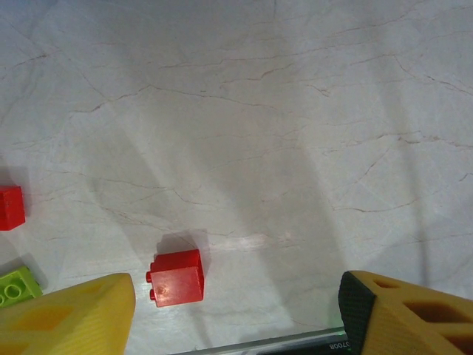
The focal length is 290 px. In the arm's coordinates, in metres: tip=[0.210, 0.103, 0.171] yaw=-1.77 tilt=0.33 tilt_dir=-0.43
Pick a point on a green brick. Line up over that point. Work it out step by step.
Green brick: pixel (18, 285)
Spot straight below the gripper: (222, 193)
Error right in the picture ≈ -0.175 m
Error up in the picture ≈ -0.074 m
Picture right, in the arm's axes = (cos(yaw), sin(yaw)) = (cos(-1.77), sin(-1.77)) = (-0.198, -0.980)
Picture up, in the arm's axes = (-sin(yaw), cos(yaw)) = (0.980, -0.198)
Move = error right × picture right + error up × picture up = -0.175 × (-0.198, -0.980) + (-0.074) × (0.980, -0.198) = (-0.038, 0.186) m
Target = tip + move = (0.210, 0.103) + (-0.038, 0.186) = (0.172, 0.289) m
Distance to move = √((-0.038)² + 0.186²) = 0.190 m
Already lined up (within 0.02 m)? 0.190 ≥ 0.02, so no
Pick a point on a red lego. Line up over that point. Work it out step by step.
Red lego: pixel (174, 275)
Spot straight below the gripper: (222, 193)
Error right in the picture ≈ -0.040 m
Error up in the picture ≈ -0.061 m
Picture right, in the arm's axes = (cos(yaw), sin(yaw)) = (cos(-1.77), sin(-1.77)) = (-0.198, -0.980)
Picture up, in the arm's axes = (-sin(yaw), cos(yaw)) = (0.980, -0.198)
Move = error right × picture right + error up × picture up = -0.040 × (-0.198, -0.980) + (-0.061) × (0.980, -0.198) = (-0.052, 0.051) m
Target = tip + move = (0.210, 0.103) + (-0.052, 0.051) = (0.158, 0.154) m
Distance to move = √((-0.052)² + 0.051²) = 0.073 m
Already lined up (within 0.02 m)? 0.073 ≥ 0.02, so no
